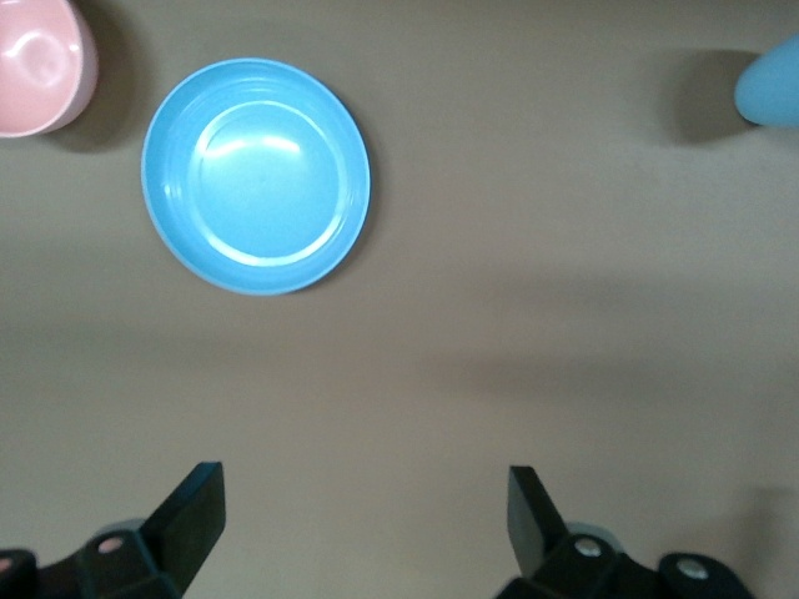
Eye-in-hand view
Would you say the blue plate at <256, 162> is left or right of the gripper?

left

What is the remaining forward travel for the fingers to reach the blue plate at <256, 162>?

approx. 284 mm

